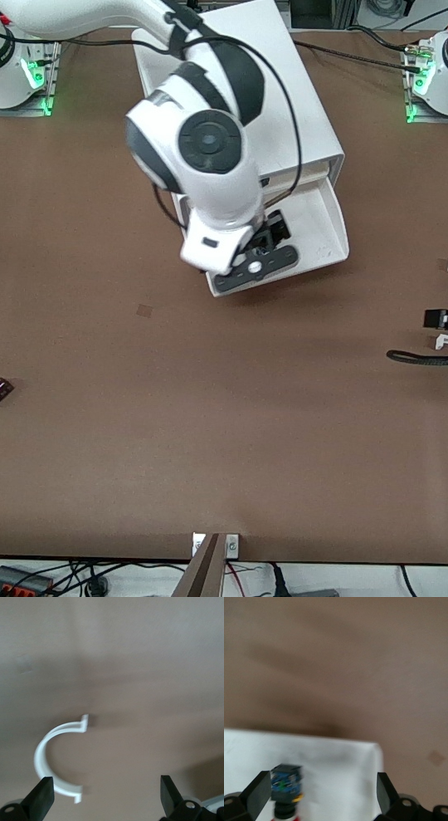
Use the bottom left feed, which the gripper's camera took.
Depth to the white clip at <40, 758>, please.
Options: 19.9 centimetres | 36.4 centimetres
36.4 centimetres
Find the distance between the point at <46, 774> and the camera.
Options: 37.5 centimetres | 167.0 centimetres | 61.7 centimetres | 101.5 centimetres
37.5 centimetres
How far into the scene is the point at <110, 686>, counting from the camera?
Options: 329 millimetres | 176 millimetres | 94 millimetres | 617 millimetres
329 millimetres
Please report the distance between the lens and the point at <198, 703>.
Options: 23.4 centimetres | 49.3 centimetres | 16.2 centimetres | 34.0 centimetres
34.0 centimetres
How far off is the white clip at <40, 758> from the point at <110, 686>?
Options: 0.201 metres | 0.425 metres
0.201 metres
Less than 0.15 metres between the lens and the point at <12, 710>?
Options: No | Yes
No
